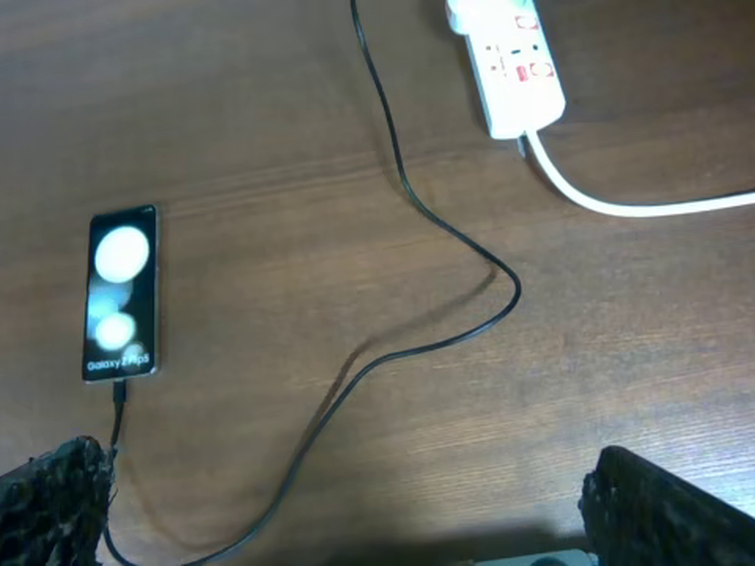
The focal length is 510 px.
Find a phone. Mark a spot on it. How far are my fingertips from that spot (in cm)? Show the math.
Where the fingertips would meet: at (351, 469), depth ~ 9.5 cm
Phone: at (121, 305), depth ~ 46.2 cm
Ahead = object depth - fingertip depth = 46.2 - 9.5 = 36.7 cm
Right of the fingertips ~ -20.9 cm
Down from the fingertips ~ -1.3 cm
Distance = sqrt(ahead**2 + right**2 + down**2) = sqrt(36.7**2 + (-20.9)**2 + (-1.3)**2) = 42.3 cm
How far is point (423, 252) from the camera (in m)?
0.437
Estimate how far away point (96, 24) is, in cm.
59.2
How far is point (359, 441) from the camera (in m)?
0.398
